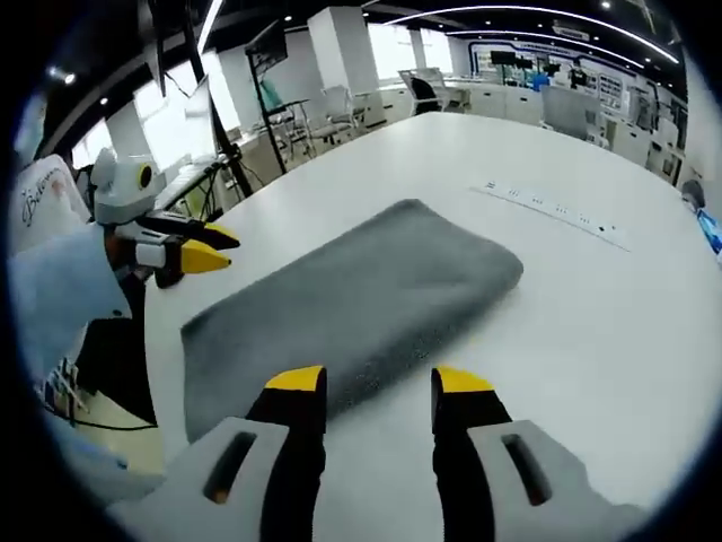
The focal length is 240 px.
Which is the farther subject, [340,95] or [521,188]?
[340,95]

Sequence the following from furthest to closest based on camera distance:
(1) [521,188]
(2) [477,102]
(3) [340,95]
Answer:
(3) [340,95] > (2) [477,102] > (1) [521,188]

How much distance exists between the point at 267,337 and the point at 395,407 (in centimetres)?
12.9

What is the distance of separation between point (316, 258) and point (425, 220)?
13.5 cm

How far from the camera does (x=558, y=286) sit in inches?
7.53

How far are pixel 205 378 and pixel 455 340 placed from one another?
239 millimetres

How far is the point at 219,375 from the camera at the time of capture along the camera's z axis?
173mm

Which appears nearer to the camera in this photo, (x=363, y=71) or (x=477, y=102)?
(x=477, y=102)

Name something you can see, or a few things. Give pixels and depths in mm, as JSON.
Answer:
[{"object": "towel", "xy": [361, 295], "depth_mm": 216}, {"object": "white power strip", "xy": [553, 209], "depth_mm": 277}]

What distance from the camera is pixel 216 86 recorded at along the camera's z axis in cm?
262.6

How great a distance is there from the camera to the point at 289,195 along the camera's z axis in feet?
1.533

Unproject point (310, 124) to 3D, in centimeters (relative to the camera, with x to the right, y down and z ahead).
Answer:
(-83.4, -187.4, 276.8)

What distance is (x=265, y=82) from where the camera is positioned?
1.216 meters

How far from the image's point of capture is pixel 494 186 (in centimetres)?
34.4

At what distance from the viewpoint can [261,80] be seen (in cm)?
121.6

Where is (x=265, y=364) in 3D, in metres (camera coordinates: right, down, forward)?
(-0.092, 0.088, 0.177)

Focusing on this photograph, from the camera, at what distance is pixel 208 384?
16.5cm

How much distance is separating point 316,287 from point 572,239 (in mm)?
323
